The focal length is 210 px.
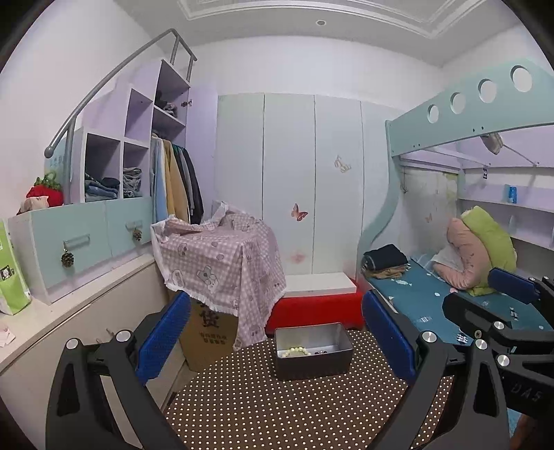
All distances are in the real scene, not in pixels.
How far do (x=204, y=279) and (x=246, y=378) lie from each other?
2.092 ft

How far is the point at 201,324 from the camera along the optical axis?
100.7 cm

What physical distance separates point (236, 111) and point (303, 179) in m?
0.777

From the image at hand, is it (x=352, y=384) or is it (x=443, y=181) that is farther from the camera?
(x=443, y=181)

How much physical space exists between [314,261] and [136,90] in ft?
5.638

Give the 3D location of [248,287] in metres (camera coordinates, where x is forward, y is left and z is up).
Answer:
(0.889, 0.128, -0.236)

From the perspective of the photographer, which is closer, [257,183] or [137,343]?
[137,343]

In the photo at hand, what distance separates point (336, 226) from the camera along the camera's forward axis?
5.501 feet

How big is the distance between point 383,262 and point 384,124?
1159mm

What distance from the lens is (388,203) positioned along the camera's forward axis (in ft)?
5.271

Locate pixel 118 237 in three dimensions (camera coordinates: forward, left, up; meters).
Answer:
(0.756, 0.703, -0.024)

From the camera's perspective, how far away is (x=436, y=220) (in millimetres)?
1642

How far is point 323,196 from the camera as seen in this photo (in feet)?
5.359

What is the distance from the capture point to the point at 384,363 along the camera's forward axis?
351mm

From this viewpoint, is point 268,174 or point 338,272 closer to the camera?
point 268,174

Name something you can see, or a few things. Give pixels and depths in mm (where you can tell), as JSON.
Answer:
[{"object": "blue bed", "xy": [409, 294], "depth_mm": 1148}, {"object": "dark metal box", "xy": [313, 360], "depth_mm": 332}, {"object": "pale bead bracelet", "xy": [295, 352]}]

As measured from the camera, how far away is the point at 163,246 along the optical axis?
0.922 metres

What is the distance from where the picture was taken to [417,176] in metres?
1.578
